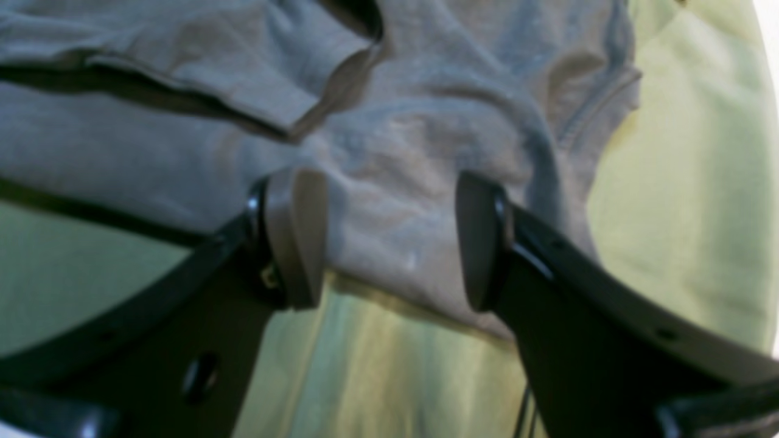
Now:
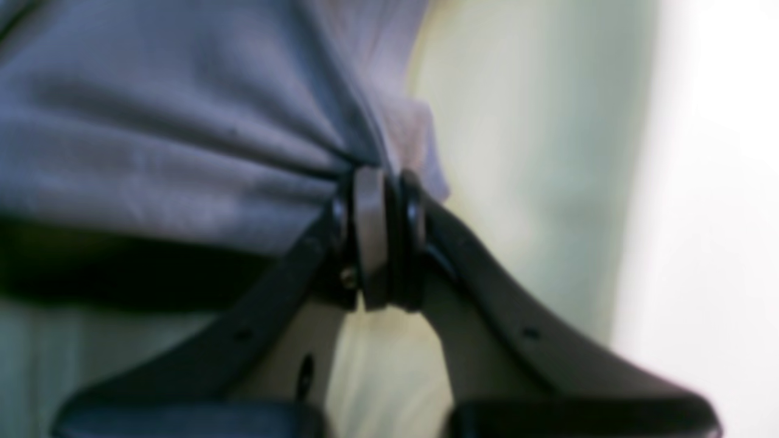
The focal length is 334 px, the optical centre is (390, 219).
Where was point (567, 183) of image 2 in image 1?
[718, 276]
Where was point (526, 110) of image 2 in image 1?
[686, 209]
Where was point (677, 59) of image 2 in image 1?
out of view
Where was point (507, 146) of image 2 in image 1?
[669, 237]
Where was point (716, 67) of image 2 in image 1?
out of view
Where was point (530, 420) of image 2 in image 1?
on the gripper
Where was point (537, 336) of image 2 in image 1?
on the gripper
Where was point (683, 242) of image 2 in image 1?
out of view
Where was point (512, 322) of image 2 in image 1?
on the gripper
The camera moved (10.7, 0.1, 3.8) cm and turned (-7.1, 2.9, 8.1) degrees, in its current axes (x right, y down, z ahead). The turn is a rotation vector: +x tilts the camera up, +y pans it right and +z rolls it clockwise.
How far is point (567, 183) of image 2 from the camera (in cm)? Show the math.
Same point in image 1: (718, 276)
Lens distortion: small
With the camera's turn undone = (718, 276) rotated by (7.1, -2.9, -8.1) degrees = (687, 190)
Parallax in x = 687 - 567 = 120 px
Pixels from centre = 687 - 390 = 297 px
Depth = (focal length · move right - pixels from centre · move ahead) / parallax = (334 · 10.7 - 297 · 3.8) / 120 = (3573.8 - 1128.6) / 120 = 2445.2 / 120 = 20.4 cm
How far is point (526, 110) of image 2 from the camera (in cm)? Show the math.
Same point in image 1: (686, 209)
Lens distortion: small
With the camera's turn undone = (686, 209) rotated by (7.1, -2.9, -8.1) degrees = (655, 129)
Parallax in x = 655 - 526 = 129 px
Pixels from centre = 655 - 390 = 265 px
Depth = (focal length · move right - pixels from centre · move ahead) / parallax = (334 · 10.7 - 265 · 3.8) / 129 = (3573.8 - 1007) / 129 = 2566.8 / 129 = 19.9 cm
